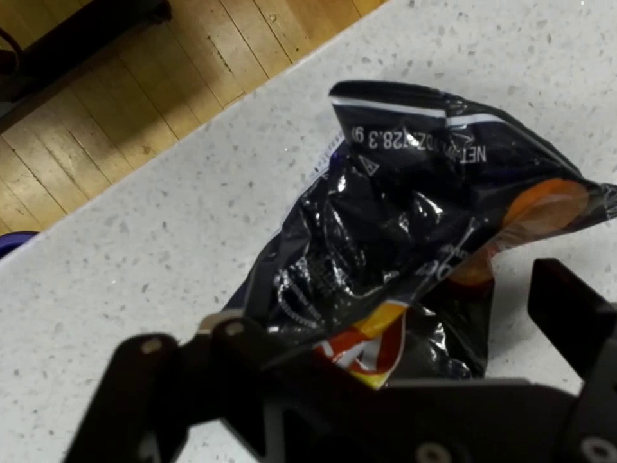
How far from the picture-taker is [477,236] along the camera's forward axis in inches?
5.47

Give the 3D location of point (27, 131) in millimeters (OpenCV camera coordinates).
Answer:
(-584, -208, 990)

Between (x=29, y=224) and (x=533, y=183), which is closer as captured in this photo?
(x=533, y=183)

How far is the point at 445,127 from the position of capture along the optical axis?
151 millimetres

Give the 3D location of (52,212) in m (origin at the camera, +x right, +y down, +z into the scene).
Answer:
(-0.559, -0.041, 1.038)

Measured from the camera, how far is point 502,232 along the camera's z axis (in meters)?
0.143

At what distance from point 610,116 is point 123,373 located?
203 mm

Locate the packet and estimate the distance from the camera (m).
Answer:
(382, 211), 0.162 m

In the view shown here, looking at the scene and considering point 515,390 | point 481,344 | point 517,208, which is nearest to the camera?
point 515,390

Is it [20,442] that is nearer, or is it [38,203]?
[20,442]

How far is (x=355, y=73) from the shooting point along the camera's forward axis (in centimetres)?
17.8

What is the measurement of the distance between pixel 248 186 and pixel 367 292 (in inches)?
2.52

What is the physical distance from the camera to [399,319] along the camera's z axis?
0.534 ft

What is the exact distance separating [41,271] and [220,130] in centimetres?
8.9

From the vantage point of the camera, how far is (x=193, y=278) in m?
0.193

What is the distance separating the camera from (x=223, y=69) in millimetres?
1006

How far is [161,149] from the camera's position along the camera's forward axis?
1.032 meters

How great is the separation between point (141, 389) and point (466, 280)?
12.9cm
